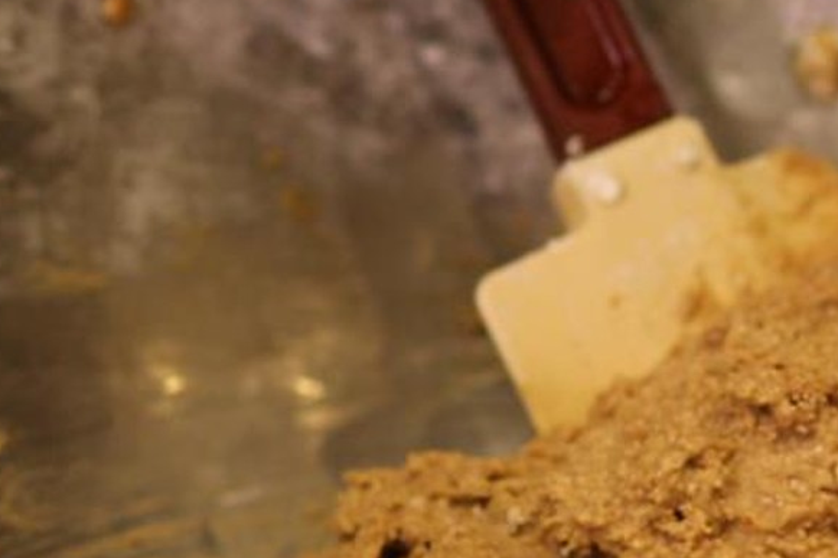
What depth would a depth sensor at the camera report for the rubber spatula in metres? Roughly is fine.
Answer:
0.62 meters
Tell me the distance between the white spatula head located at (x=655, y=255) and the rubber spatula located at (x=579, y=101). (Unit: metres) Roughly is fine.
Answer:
0.04 meters
